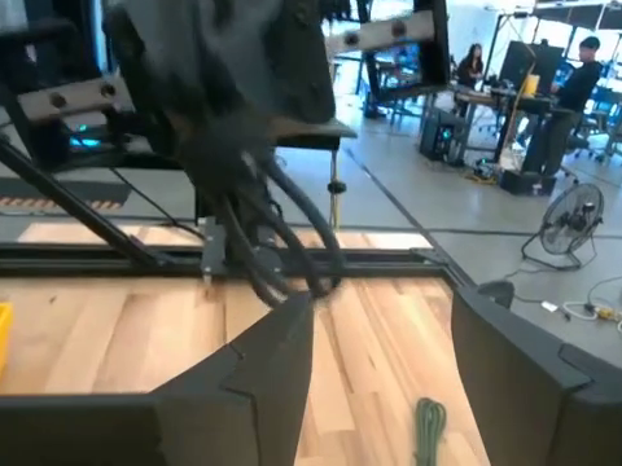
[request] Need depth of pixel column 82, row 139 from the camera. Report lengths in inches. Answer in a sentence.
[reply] Its depth is about 7.7 in.
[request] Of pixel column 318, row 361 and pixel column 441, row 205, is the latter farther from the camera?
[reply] Yes
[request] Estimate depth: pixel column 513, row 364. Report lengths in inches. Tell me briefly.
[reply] About 2.8 in.
